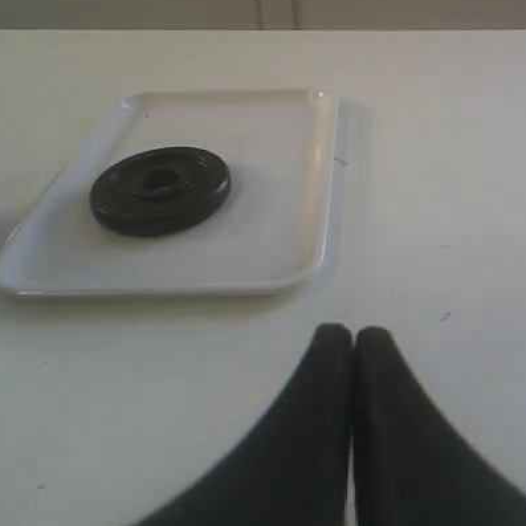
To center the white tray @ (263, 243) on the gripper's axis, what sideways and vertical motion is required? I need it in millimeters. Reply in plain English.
In the gripper's frame, pointing the fingers straight at the white tray @ (263, 243) calls for a shift of 52 mm left and 94 mm down.

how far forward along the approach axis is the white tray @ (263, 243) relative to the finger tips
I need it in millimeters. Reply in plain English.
Counting only the direction the gripper points, the white tray is ahead of the jaw tips by 261 mm.

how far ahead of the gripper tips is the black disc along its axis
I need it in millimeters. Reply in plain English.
The gripper's remaining advance to be level with the black disc is 294 mm.

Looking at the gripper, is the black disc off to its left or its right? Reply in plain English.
To reach the black disc, the hand has to go left.

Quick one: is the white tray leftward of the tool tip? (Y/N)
Y

